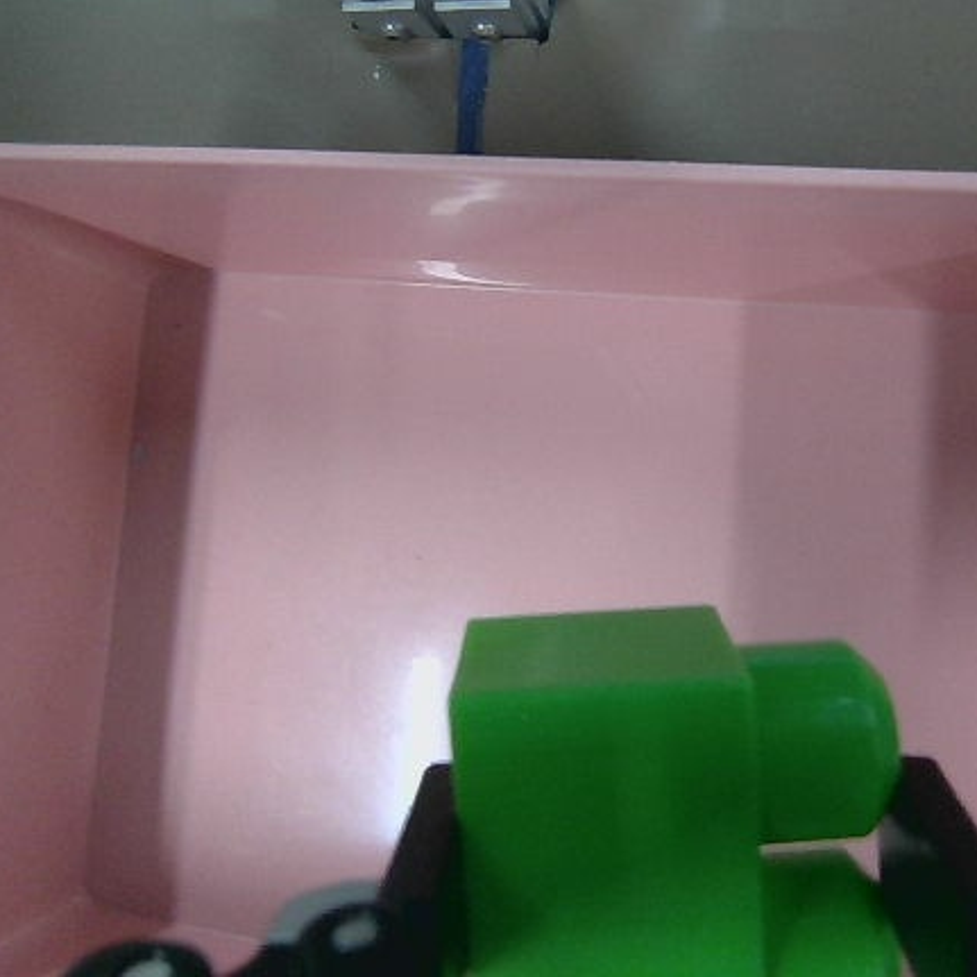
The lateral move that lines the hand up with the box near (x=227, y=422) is 14 cm left.
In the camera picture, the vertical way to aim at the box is up.
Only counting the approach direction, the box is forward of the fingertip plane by 20 cm.
